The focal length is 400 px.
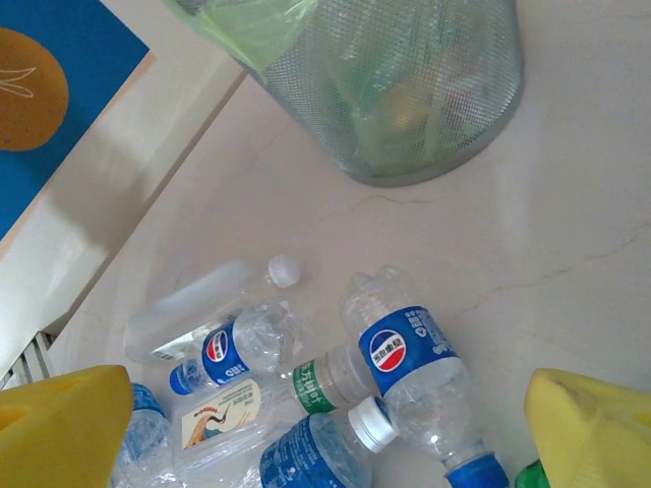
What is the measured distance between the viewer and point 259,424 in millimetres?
285

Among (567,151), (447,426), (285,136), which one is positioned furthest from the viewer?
(285,136)

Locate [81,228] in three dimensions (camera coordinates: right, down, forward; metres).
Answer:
(-0.404, -0.026, 0.663)

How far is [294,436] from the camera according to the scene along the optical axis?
0.853ft

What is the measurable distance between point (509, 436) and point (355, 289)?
135 millimetres

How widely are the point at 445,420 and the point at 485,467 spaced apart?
0.099 feet

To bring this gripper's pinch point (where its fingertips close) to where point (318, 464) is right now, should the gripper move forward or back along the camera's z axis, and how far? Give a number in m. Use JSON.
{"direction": "forward", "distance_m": 0.148}

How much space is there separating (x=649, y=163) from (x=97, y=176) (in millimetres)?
712

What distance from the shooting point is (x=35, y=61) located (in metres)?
0.55

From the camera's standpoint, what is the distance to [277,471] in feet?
0.82

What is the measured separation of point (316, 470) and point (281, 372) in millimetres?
84

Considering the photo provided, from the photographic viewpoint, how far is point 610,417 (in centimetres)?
6.8

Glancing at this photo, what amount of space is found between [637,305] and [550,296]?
0.05 meters

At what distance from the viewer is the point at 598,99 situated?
0.32 meters

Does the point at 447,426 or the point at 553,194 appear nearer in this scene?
the point at 447,426

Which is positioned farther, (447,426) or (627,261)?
(627,261)

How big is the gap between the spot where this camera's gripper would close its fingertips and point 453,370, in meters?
0.18

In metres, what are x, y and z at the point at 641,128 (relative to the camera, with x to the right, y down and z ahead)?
(0.236, -0.086, 0.294)

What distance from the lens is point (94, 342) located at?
0.56 metres

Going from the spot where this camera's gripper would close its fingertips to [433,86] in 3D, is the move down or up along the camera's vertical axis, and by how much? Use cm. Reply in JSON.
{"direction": "up", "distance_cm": 14.8}

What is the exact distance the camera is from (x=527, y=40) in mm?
395

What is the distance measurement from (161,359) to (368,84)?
1.126 ft

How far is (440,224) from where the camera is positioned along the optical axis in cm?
34.8

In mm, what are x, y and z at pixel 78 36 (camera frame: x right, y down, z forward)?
(-358, -304, 578)

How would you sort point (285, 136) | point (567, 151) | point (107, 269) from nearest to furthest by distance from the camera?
1. point (567, 151)
2. point (285, 136)
3. point (107, 269)

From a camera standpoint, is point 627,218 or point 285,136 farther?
point 285,136

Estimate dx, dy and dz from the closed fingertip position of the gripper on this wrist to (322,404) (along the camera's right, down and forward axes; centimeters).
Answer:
(-0.2, 8.1, 19.1)
